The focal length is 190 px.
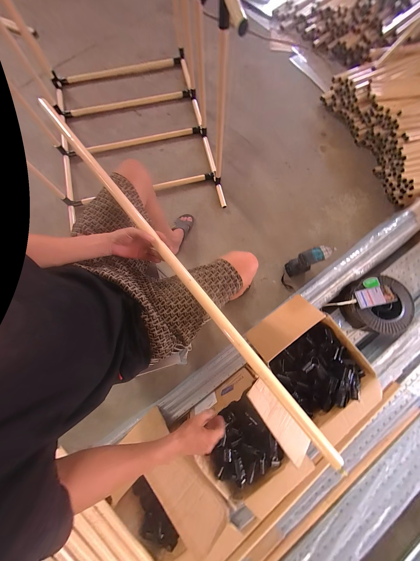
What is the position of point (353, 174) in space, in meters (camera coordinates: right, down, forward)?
(0.888, -0.652, 1.152)

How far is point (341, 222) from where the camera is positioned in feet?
3.377

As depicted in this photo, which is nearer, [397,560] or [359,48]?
[397,560]

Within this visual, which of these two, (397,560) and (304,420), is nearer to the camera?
(304,420)

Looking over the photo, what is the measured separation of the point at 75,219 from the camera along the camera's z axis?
1048mm

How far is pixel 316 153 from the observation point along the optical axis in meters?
1.185

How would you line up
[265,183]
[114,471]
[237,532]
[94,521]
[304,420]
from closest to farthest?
[114,471]
[304,420]
[94,521]
[237,532]
[265,183]

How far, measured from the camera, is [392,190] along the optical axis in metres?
1.041

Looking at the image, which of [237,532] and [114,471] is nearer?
[114,471]

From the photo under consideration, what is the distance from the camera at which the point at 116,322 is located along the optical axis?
0.415 m

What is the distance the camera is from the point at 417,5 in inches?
45.15

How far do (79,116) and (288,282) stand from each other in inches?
61.04

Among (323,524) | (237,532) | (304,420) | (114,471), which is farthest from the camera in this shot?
(323,524)

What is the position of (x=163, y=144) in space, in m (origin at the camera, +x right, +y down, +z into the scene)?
(-0.286, -0.835, 1.147)

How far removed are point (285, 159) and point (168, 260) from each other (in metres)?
1.165

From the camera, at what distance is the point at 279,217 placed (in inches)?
42.73

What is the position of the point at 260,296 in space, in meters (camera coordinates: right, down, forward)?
(0.270, 0.085, 0.988)

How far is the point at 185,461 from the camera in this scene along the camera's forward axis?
2.093 ft

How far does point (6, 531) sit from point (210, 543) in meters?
0.734

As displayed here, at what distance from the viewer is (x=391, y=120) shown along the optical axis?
0.995 m

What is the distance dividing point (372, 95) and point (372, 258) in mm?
976

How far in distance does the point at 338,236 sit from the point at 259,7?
5.715 ft

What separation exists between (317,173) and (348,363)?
1090 millimetres
